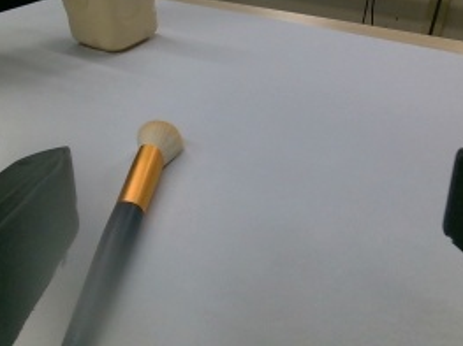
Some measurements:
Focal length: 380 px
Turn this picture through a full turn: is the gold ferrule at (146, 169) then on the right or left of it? left
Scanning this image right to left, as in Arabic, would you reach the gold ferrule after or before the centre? after
